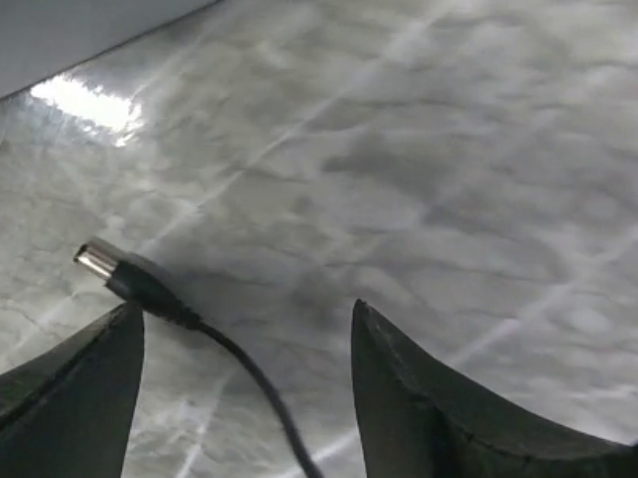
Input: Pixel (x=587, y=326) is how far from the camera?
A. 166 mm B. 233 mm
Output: A
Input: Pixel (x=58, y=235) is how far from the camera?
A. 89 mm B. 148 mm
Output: B
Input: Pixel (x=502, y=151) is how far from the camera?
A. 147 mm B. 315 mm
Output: A
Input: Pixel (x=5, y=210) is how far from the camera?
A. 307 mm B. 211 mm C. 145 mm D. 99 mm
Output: C
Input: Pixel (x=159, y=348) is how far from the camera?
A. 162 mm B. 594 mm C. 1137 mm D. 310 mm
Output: A
